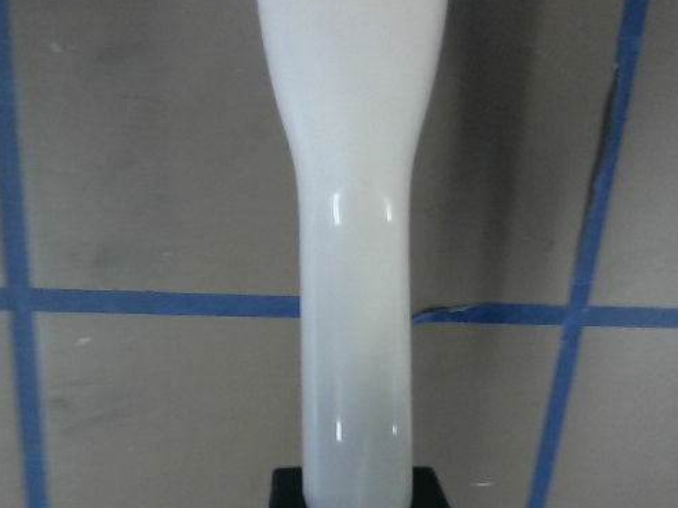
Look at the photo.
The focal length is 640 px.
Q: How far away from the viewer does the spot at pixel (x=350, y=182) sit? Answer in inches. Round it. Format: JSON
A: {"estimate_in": 5}
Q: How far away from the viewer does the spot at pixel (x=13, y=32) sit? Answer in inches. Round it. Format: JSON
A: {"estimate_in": 9}
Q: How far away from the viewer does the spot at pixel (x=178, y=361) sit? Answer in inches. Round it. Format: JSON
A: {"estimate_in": 11}
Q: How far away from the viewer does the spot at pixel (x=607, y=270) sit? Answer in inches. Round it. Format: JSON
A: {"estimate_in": 11}
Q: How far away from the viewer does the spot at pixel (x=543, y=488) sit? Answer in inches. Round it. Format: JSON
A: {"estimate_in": 13}
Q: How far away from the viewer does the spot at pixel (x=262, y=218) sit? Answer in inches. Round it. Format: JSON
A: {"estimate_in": 10}
